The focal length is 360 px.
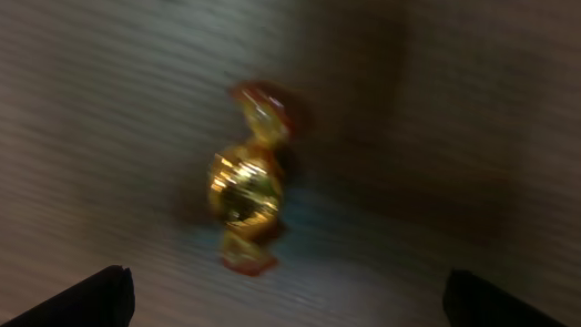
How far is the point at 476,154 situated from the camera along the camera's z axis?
10.1 centimetres

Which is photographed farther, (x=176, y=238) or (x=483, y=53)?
(x=176, y=238)

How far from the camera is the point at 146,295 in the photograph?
0.126m

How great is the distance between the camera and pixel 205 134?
105 millimetres

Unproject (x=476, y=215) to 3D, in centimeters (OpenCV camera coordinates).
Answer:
(5.5, 1.5, 10.7)

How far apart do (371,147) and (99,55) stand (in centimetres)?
8.0

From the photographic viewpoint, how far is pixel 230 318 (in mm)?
126

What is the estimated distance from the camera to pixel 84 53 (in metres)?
0.101

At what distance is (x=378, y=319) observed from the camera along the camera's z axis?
0.399ft

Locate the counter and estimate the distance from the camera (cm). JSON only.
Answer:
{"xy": [52, 67], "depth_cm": 10.3}

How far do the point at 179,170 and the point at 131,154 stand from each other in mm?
15

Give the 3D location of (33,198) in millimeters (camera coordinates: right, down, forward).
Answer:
(-83, 11, 117)

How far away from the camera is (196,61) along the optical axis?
9.9 centimetres

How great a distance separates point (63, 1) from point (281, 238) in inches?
3.56

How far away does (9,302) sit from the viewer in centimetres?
13.2

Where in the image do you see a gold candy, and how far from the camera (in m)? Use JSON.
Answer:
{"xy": [245, 182], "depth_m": 0.100}

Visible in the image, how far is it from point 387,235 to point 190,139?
6.6 centimetres

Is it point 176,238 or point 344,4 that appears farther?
point 176,238

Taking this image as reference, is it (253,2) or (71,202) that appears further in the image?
(71,202)
